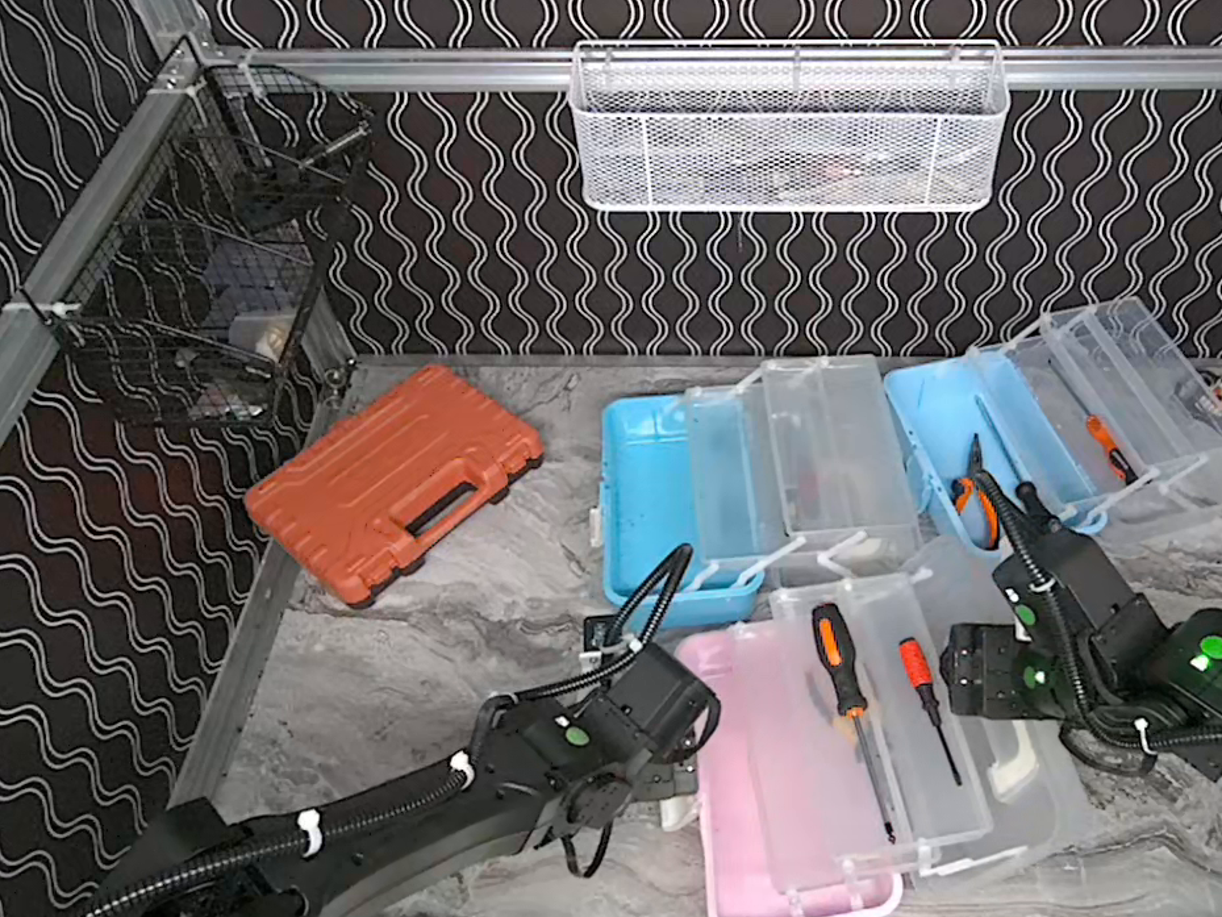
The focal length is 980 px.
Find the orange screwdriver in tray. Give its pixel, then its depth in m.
(1095, 426), 1.032 m
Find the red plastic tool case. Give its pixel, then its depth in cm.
(363, 504), 102.8 cm
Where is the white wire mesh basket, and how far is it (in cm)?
(749, 128), 61.2 cm
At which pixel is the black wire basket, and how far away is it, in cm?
(208, 261), 92.2 cm
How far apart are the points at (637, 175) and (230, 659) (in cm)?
65.6
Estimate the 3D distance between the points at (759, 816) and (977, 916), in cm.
21.5
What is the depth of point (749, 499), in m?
1.010
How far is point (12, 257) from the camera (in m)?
0.720
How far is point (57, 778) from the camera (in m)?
0.770
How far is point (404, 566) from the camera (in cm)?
100.9
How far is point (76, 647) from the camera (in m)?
0.802
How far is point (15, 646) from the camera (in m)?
0.727
